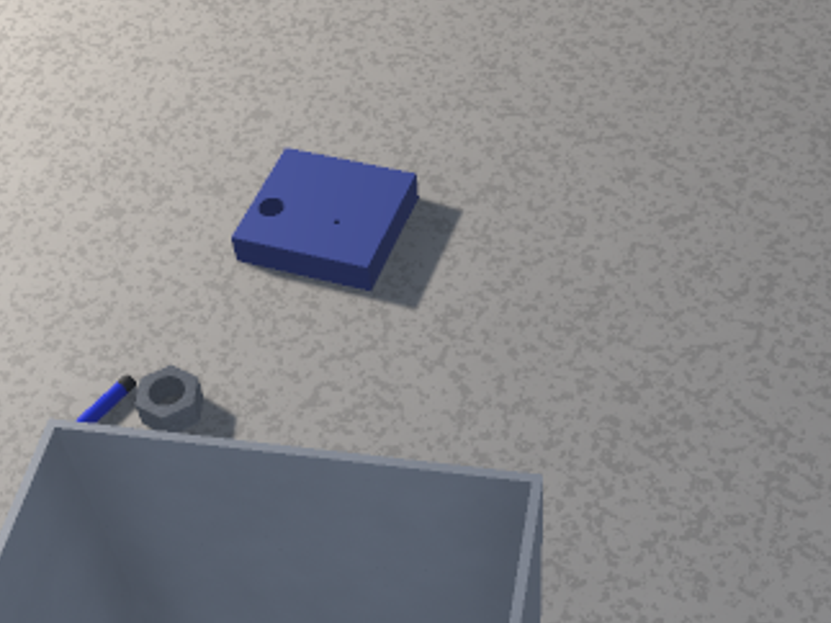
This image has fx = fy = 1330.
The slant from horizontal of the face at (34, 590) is 90°.
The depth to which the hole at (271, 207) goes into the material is 1 cm.
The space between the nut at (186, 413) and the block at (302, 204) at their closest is 12 cm.
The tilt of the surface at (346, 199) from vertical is 90°.
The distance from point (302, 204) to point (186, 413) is 19 cm.
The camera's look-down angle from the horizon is 48°.
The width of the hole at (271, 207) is 2 cm.
